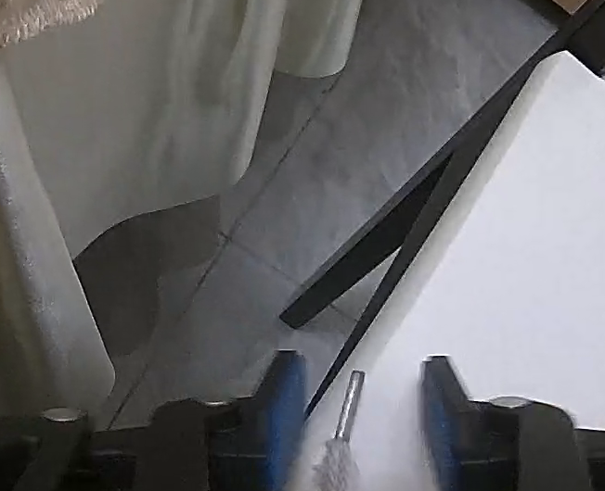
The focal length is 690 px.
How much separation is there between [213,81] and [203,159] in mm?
58

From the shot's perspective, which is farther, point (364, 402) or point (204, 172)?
point (204, 172)

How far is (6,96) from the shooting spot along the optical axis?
0.520 feet

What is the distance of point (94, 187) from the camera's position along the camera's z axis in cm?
32.9

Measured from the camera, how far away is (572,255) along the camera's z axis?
9.04 inches

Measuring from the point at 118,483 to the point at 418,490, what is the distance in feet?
0.346

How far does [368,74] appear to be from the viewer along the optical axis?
78.2 cm

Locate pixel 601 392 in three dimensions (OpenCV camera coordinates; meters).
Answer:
(0.097, 0.050, 0.211)

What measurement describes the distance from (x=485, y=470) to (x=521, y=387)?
11.3cm

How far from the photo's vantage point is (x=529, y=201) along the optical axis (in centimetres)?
23.2

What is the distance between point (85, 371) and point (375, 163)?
1.630 feet

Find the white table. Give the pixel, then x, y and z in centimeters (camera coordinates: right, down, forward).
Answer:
(603,235), at (11.1, -0.3, 24.0)

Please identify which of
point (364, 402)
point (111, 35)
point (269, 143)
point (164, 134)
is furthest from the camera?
point (269, 143)

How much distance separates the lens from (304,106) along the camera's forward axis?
733 mm

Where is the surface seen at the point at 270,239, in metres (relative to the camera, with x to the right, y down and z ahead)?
(-0.031, -0.006, 0.663)

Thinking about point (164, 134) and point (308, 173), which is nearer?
point (164, 134)

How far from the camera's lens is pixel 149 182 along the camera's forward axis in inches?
14.73

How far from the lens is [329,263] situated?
543mm
